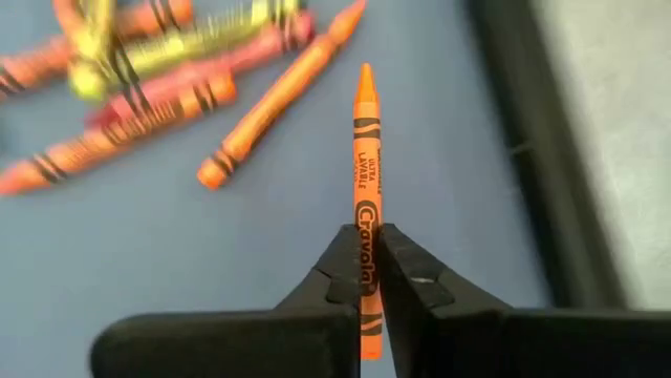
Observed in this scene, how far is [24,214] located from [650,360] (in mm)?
172

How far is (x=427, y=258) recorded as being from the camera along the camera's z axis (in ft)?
0.26

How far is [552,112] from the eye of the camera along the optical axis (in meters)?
0.12

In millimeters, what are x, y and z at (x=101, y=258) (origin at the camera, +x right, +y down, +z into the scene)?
(-87, 26, 126)

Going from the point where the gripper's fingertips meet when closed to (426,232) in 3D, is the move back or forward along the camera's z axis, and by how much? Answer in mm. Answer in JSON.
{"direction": "forward", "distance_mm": 26}

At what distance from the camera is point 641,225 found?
0.14 metres

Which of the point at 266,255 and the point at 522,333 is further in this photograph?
the point at 266,255

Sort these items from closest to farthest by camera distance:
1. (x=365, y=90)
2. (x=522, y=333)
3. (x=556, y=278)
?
(x=522, y=333) → (x=365, y=90) → (x=556, y=278)

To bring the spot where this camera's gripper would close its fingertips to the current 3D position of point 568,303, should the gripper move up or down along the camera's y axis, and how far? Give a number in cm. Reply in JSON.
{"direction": "down", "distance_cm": 2.5}

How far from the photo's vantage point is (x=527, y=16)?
0.13 meters

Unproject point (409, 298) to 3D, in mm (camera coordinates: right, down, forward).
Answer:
(15, 23, 70)

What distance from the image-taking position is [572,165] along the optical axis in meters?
0.12

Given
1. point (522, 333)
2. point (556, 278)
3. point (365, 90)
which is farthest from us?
point (556, 278)

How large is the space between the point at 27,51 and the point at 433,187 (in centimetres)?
16.3

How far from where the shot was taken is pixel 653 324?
0.114 ft

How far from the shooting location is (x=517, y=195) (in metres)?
0.14

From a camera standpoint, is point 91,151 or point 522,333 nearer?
point 522,333

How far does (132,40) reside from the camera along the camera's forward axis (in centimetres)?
12.7

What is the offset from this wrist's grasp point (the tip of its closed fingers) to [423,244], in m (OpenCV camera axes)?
(0.024, 0.003, 0.025)

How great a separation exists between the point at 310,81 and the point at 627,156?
0.445 feet

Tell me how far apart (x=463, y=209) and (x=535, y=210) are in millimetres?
27

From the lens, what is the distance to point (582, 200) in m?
0.12

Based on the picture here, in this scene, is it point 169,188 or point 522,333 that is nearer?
point 522,333

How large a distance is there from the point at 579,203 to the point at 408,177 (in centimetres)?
6.2

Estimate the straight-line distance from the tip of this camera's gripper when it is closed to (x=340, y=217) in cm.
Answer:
2.6

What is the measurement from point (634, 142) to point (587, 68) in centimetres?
3.7

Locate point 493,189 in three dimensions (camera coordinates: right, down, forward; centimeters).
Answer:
(6.4, 0.1, 13.8)
